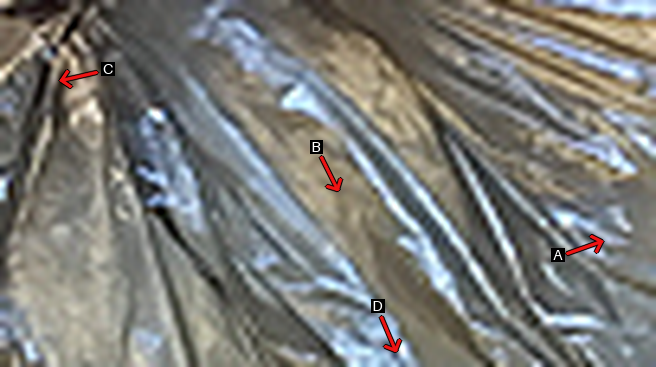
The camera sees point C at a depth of 0.119 m.
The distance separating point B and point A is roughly 0.061 m.
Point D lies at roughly 0.134 m from the camera.
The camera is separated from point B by 0.126 m.
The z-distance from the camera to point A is 0.135 m.
